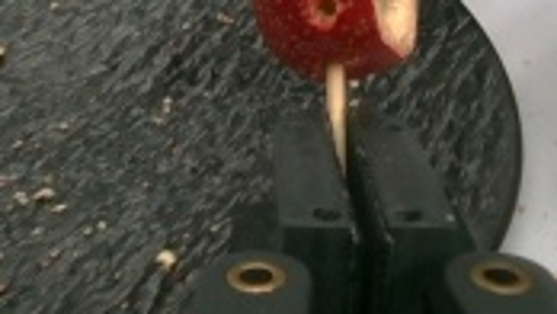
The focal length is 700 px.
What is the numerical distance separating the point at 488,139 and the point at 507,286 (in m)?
0.124

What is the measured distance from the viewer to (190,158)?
0.616 feet

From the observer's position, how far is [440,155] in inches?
7.41

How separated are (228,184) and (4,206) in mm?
56

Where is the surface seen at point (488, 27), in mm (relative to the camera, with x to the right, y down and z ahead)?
(78, -48, 258)

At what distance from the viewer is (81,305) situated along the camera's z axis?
0.150 m

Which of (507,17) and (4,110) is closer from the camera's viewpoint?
(4,110)

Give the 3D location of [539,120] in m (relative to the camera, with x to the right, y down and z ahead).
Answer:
(0.085, -0.012, 0.227)

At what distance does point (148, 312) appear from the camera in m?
0.151

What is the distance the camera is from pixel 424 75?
0.210 metres

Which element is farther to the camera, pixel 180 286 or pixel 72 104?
pixel 72 104

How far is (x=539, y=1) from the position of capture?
0.273m

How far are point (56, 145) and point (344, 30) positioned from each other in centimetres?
12.2

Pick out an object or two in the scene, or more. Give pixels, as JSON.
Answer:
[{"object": "skewer", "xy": [334, 94]}]

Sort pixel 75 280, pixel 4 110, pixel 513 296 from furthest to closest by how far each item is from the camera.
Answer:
pixel 4 110
pixel 75 280
pixel 513 296

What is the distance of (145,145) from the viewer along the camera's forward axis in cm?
18.9

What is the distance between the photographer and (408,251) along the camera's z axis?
2.98 inches

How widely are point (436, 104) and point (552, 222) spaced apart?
0.046 m
